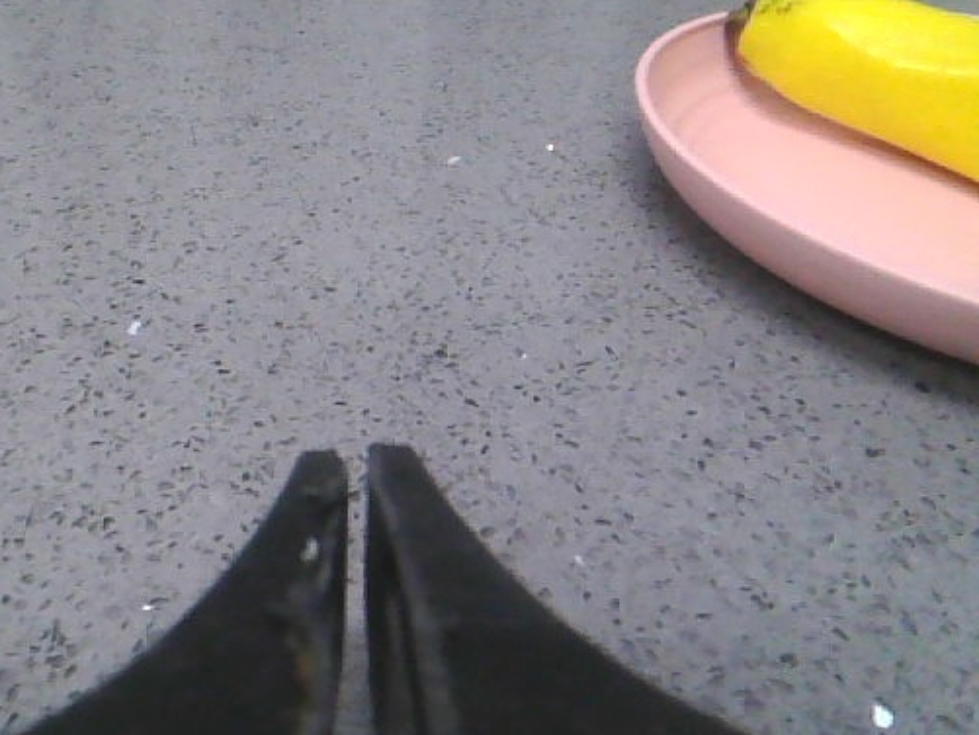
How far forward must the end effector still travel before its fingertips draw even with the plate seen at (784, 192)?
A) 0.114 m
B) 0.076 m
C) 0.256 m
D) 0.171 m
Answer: D
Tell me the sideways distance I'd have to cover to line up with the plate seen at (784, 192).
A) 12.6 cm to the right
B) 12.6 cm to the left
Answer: A
